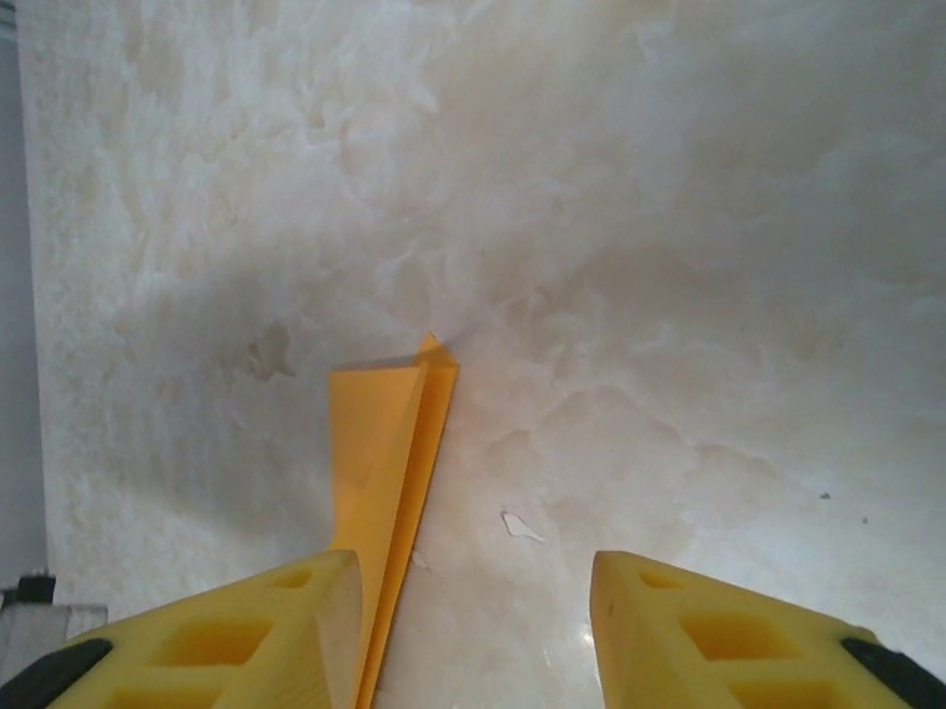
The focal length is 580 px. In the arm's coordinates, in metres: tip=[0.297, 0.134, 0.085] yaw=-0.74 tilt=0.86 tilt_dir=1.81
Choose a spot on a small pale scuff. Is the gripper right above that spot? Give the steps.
Small pale scuff: pixel (518, 528)
Spot straight below the gripper: (678, 496)
Error right in the image: about -0.052 m
Error up in the image: about -0.018 m
Image right, in the arm's axes = (cos(yaw), sin(yaw)) = (cos(-0.74), sin(-0.74)) = (0.738, -0.674)
Image up, in the arm's axes = (-sin(yaw), cos(yaw)) = (0.674, 0.738)
Move = error right * image right + error up * image up = -0.052 * (0.738, -0.674) + (-0.018) * (0.674, 0.738) = (-0.051, 0.022) m
New position = tip + move = (0.297, 0.134) + (-0.051, 0.022) = (0.246, 0.156) m
Length of the move = sqrt((-0.051)^2 + 0.022^2) = 0.056 m
Lined up (within 0.02 m)? 0.056 >= 0.02, so no
